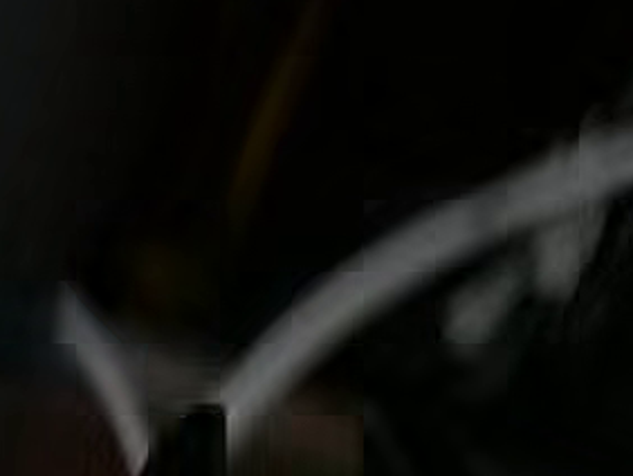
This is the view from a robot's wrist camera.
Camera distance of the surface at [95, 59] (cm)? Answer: About 30.1 centimetres.
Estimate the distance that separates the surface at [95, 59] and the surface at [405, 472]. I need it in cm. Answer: roughly 24.1 centimetres
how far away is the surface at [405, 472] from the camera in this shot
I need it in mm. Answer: Roughly 91 millimetres.
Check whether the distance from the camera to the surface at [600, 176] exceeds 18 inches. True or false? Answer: False
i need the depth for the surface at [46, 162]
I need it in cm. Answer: That's 31.2 centimetres.
